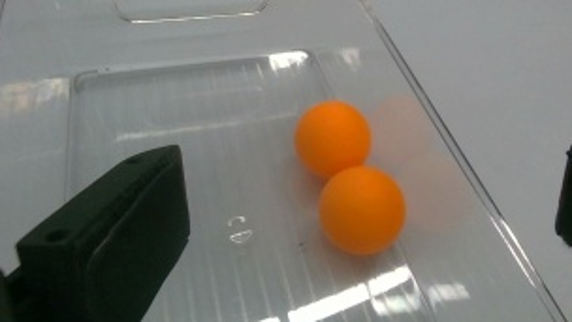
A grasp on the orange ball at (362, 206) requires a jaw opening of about 3.7 centimeters.
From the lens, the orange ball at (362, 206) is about 17.6 centimeters away.
